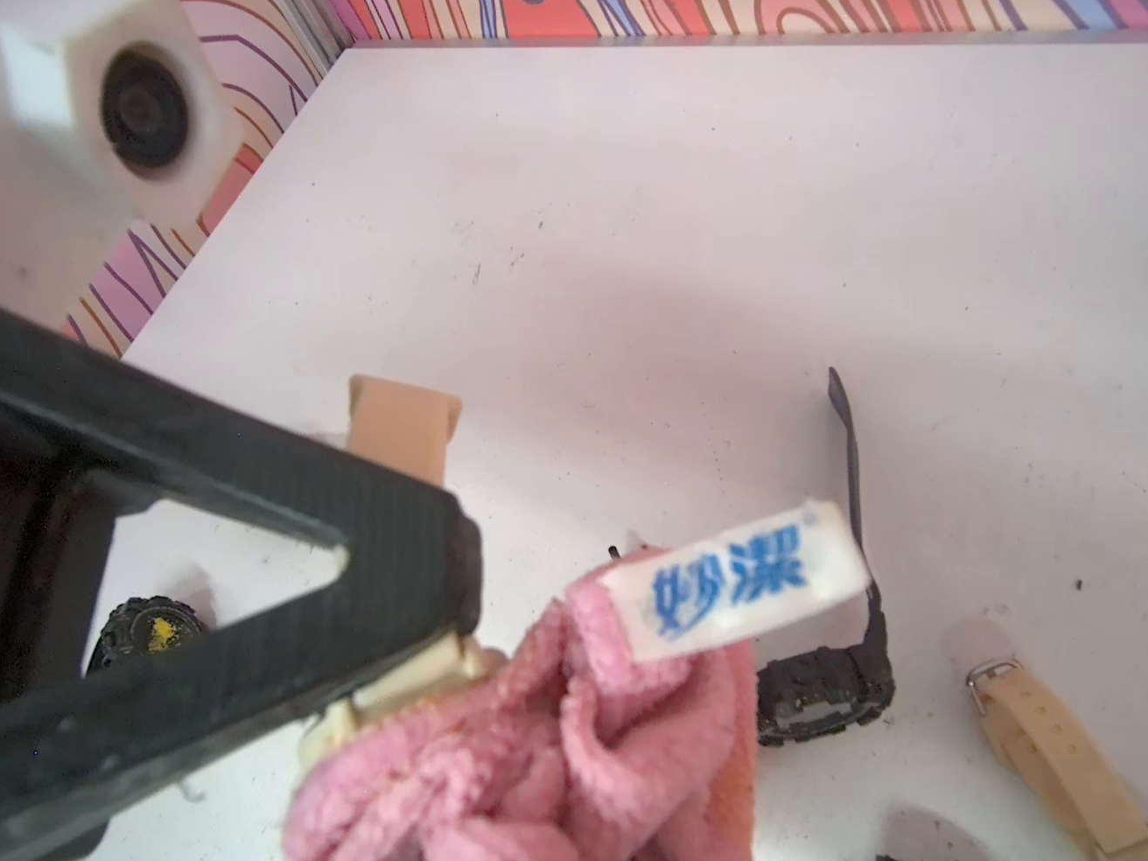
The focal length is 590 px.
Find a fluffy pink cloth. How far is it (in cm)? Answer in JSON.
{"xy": [576, 767], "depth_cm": 7.4}
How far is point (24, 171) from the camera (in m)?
0.104
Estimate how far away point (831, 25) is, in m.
0.393
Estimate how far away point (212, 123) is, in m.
0.124
